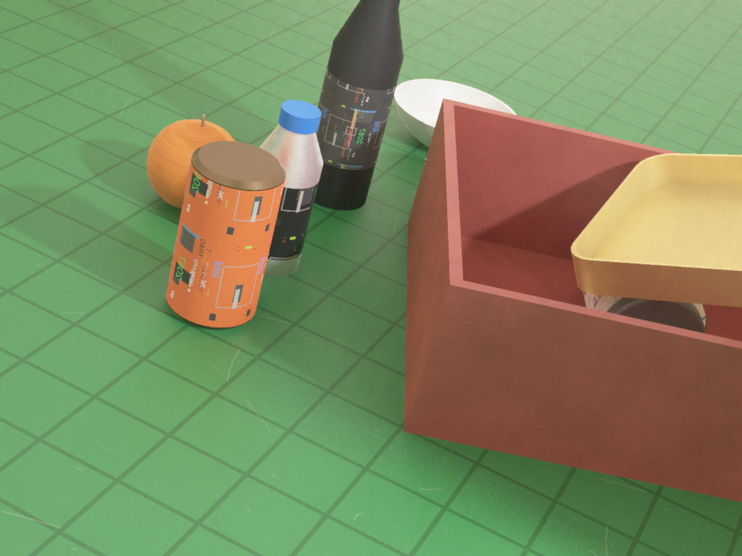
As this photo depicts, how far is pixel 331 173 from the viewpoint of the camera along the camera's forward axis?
1142mm

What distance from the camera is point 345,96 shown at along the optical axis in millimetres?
1107

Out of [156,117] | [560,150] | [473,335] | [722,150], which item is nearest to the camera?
[473,335]

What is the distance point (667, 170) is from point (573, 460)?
0.982ft

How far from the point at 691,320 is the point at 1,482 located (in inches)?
19.79

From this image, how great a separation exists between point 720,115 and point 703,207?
21.90 inches

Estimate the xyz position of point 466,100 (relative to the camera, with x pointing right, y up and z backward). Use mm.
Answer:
(97, 181, -1368)

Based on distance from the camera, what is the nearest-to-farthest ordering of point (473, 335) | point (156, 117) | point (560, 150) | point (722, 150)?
point (473, 335)
point (560, 150)
point (156, 117)
point (722, 150)

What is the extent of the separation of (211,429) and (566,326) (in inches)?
9.36

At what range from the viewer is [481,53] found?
1.570 metres

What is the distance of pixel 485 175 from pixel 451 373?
29.3 centimetres

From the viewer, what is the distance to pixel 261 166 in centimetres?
92.6

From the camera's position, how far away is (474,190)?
1.143m

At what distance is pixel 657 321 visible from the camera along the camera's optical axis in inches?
38.95

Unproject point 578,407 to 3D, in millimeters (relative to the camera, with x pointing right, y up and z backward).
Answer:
(138, -86, -897)

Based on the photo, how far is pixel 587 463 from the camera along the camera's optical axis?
3.023 ft

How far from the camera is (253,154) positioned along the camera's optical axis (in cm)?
93.8

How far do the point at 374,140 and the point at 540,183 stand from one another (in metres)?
0.145

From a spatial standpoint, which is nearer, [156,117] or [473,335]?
[473,335]

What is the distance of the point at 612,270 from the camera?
3.177 feet

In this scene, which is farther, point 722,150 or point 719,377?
point 722,150

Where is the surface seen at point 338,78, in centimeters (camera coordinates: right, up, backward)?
(-2.7, 16.4, -110.5)

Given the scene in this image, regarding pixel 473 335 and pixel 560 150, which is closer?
pixel 473 335
